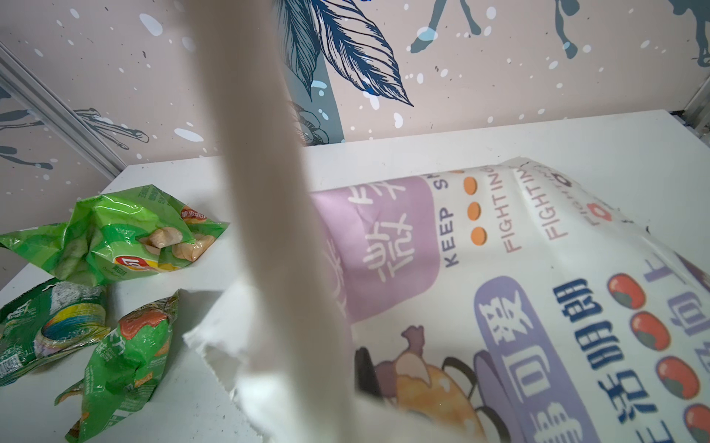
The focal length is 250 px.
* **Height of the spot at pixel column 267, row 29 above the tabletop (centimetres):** 19.3
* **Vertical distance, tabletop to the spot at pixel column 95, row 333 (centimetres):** 1.8
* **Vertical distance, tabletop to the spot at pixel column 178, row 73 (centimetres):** 16.2
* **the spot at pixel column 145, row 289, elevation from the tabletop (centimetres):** 0.0
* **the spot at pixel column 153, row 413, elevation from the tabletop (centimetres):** 0.0
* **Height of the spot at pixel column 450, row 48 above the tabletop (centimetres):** 12.0
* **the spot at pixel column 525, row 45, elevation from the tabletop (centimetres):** 10.8
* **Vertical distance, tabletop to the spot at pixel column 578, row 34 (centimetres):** 11.1
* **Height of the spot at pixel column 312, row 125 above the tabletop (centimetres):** 3.0
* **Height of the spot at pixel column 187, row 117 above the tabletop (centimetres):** 8.3
